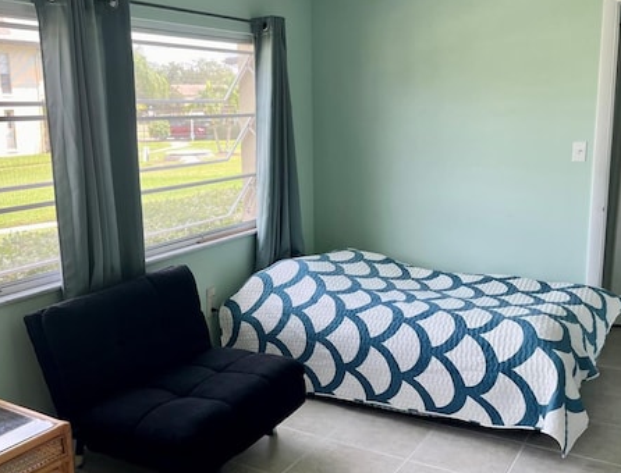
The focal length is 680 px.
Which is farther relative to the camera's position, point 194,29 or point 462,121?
point 462,121

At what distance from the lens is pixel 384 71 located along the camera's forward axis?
172 inches

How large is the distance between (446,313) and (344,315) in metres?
0.49

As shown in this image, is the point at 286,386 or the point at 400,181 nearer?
the point at 286,386

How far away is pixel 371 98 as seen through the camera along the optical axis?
4.45 metres

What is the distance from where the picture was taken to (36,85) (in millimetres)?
2796

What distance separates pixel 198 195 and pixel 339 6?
1644 millimetres

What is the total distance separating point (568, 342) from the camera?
3.10m

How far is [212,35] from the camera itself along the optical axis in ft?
12.2

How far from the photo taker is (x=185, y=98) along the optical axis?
3.63 metres

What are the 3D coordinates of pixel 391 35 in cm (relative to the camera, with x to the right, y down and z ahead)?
(50, -125, 431)

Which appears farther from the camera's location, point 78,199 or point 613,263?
point 613,263

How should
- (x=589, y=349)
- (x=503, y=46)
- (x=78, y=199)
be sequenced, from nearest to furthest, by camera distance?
(x=78, y=199) < (x=589, y=349) < (x=503, y=46)

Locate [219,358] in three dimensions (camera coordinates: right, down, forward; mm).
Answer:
(-413, 550, 3071)

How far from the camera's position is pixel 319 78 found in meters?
4.59

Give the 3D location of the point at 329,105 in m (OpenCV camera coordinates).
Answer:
(0.12, -0.88, 4.58)

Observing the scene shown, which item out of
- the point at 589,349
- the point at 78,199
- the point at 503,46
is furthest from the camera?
the point at 503,46

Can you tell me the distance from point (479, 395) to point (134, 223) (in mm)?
1741

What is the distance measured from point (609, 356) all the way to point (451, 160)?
4.80 feet

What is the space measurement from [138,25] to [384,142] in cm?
182

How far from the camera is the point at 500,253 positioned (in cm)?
422

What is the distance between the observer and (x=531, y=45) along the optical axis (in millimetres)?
3963

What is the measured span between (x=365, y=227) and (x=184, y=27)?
181cm
